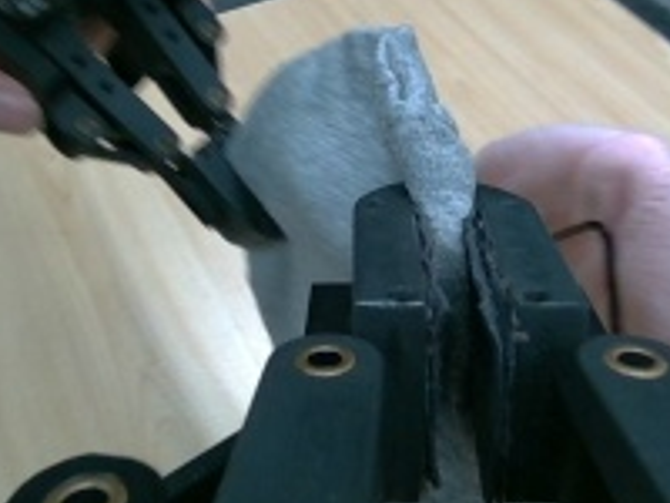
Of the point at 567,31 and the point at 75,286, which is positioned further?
the point at 567,31

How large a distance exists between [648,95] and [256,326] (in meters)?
0.34

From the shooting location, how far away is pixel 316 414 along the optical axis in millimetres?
64

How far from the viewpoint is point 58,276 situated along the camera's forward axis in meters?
0.44

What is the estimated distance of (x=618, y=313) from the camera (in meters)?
0.24

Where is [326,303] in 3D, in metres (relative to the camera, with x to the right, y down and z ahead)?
(-0.001, 0.006, 0.092)

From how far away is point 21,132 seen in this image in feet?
0.71

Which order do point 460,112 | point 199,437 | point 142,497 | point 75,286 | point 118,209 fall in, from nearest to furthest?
point 142,497, point 199,437, point 75,286, point 118,209, point 460,112

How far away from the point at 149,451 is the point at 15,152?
0.24 m

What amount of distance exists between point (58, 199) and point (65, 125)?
0.917 feet

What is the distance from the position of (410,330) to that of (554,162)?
176mm

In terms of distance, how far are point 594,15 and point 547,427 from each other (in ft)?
1.94

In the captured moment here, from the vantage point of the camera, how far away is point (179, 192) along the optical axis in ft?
0.77

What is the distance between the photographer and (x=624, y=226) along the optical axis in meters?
0.22

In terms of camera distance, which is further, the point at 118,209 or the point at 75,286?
the point at 118,209

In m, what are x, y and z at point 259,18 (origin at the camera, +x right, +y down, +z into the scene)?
(-0.061, -0.192, 0.589)

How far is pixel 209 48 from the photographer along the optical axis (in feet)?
0.78

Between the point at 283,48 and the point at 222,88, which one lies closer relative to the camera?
the point at 222,88

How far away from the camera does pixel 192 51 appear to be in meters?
0.23

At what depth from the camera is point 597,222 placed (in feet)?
0.76

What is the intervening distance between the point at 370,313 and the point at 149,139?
0.523 feet

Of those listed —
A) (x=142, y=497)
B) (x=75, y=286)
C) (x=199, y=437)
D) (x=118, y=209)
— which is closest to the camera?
(x=142, y=497)

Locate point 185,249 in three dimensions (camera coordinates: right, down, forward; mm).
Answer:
(-90, -2, 449)
